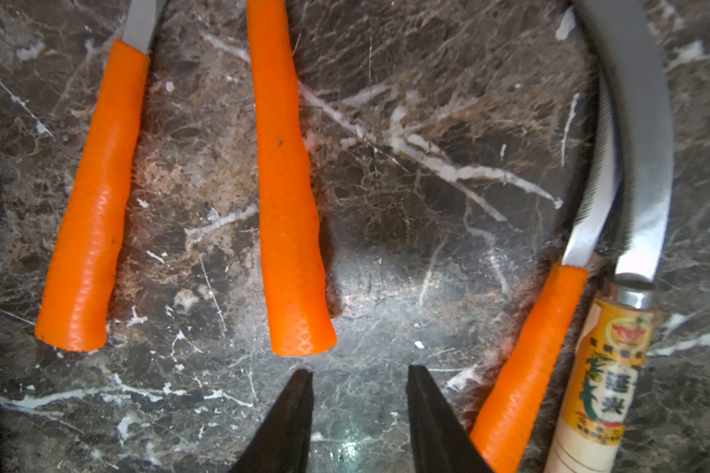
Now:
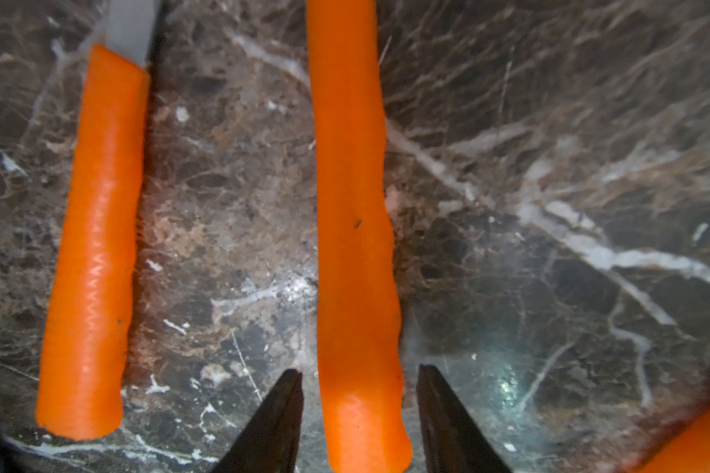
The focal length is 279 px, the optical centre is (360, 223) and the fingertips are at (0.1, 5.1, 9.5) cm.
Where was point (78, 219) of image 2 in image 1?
[93, 154]
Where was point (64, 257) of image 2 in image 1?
[78, 185]
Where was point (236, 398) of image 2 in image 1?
[202, 322]
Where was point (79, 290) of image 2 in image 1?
[88, 210]
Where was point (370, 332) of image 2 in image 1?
[295, 226]
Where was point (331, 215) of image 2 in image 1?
[263, 139]
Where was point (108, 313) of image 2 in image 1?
[106, 232]
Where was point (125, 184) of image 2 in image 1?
[128, 132]
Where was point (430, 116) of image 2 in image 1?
[328, 81]
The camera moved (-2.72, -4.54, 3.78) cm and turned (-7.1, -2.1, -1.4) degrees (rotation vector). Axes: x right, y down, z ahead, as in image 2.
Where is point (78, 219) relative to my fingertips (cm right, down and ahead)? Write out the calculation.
Match in image 1: (93, 154)
Lens distortion: small
With the camera's turn undone = (93, 154) rotated by (7.1, 2.1, 1.4) degrees = (104, 112)
Shift in y = 112 - 219 = -107 px
Pixels from centre = 112 - 223 = -111 px
Depth = (focal length · move down - pixels from centre · move ahead) / shift = (279 · (-4.54) - (-111) · 3.78) / (-107) = (-1266.66 - (-419.58)) / (-107) = -847.08 / (-107) = 7.9 cm
Right of the camera = (x - centre x) · depth / focal length = (78 - 360) · 7.9 / 279 = -8.0 cm
Down from the camera = (y - centre y) · depth / focal length = (219 - 223) · 7.9 / 279 = -0.1 cm
Offset = (right, down, depth) - fingertips = (-8.0, -0.1, 7.9) - (0.1, 5.1, 9.5) = (-8.1, -5.2, -1.6) cm
Is that point where the fingertips would close? no
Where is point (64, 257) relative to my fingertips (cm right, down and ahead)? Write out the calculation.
Match in image 1: (78, 185)
Lens distortion: small
With the camera's turn undone = (78, 185) rotated by (7.1, 2.1, 1.4) degrees = (92, 144)
Shift in y = 144 - 257 = -113 px
Pixels from centre = 144 - 223 = -79 px
Depth = (focal length · move down - pixels from centre · move ahead) / shift = (279 · (-4.54) - (-79) · 3.78) / (-113) = (-1266.66 - (-298.62)) / (-113) = -968.04 / (-113) = 8.6 cm
Right of the camera = (x - centre x) · depth / focal length = (64 - 360) · 8.6 / 279 = -9.1 cm
Down from the camera = (y - centre y) · depth / focal length = (257 - 223) · 8.6 / 279 = 1.0 cm
Offset = (right, down, depth) - fingertips = (-9.1, 1.0, 8.6) - (0.1, 5.1, 9.5) = (-9.2, -4.1, -0.9) cm
Is that point where the fingertips would close? no
